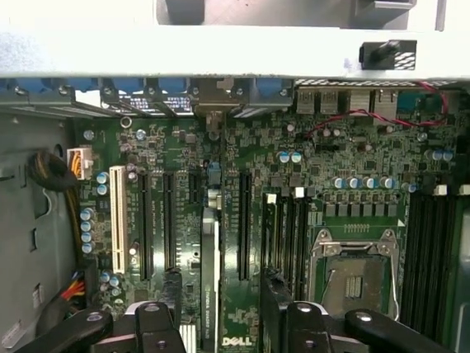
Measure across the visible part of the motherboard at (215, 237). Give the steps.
Actual size ≈ 27.4 cm
Edges: (86, 255), (409, 212)
Size in the image = √((409 − 86)² + (255 − 212)²) = 326 px
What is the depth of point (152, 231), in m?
0.269
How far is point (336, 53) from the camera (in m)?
0.109
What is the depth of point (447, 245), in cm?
27.1
